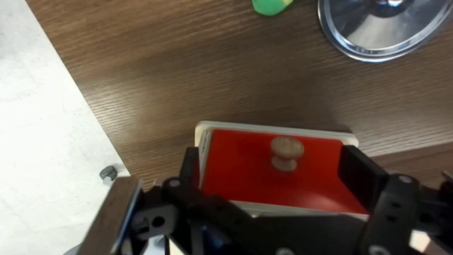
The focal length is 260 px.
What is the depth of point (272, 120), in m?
0.242
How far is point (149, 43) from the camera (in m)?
0.216
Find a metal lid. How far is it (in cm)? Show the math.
Pixel: (382, 30)
Edges: (322, 31), (437, 31)
Size in pixels = 437 - 322 = 115 px
True size ≈ 8.2 cm
Depth = focal length × true size / size in pixels = 260 × 8.2 / 115 = 18.5 cm
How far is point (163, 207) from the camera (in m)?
0.109
